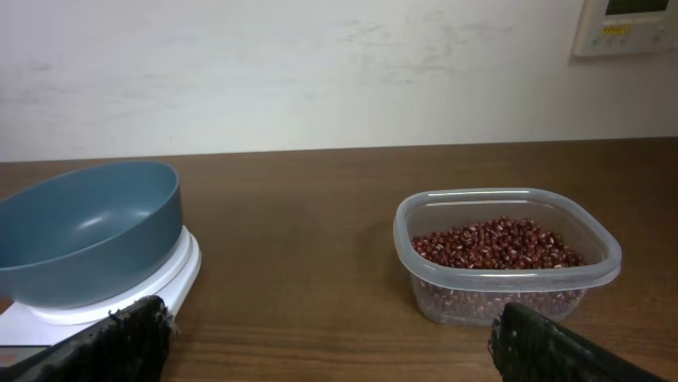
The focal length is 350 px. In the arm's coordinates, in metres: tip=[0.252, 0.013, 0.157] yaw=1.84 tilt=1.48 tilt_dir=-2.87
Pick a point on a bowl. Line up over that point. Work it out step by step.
Bowl: pixel (90, 224)
Going straight down, the gripper lands: below the picture
Error right in the picture: about -0.273 m
Error up in the picture: about 0.231 m
Picture right, in the arm's axes = (cos(yaw), sin(yaw)) = (cos(1.84), sin(1.84)) = (-0.266, 0.964)
Picture up, in the arm's axes = (-sin(yaw), cos(yaw)) = (-0.964, -0.266)
Move = error right * picture right + error up * picture up = -0.273 * (-0.266, 0.964) + 0.231 * (-0.964, -0.266) = (-0.150, -0.325) m
Target = tip + move = (0.252, 0.013) + (-0.150, -0.325) = (0.102, -0.312) m
Distance to move = sqrt((-0.150)^2 + (-0.325)^2) = 0.358 m
Lined up before moving (within 0.02 m)? 0.358 >= 0.02, so no
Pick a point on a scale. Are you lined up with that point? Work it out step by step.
Scale: pixel (36, 328)
Going straight down, the gripper lands: below the picture
Error right in the picture: about -0.260 m
Error up in the picture: about 0.122 m
Picture right, in the arm's axes = (cos(yaw), sin(yaw)) = (cos(1.84), sin(1.84)) = (-0.266, 0.964)
Picture up, in the arm's axes = (-sin(yaw), cos(yaw)) = (-0.964, -0.266)
Move = error right * picture right + error up * picture up = -0.260 * (-0.266, 0.964) + 0.122 * (-0.964, -0.266) = (-0.048, -0.283) m
Target = tip + move = (0.252, 0.013) + (-0.048, -0.283) = (0.204, -0.270) m
Distance to move = sqrt((-0.048)^2 + (-0.283)^2) = 0.287 m
Lined up (within 0.02 m)? 0.287 >= 0.02, so no
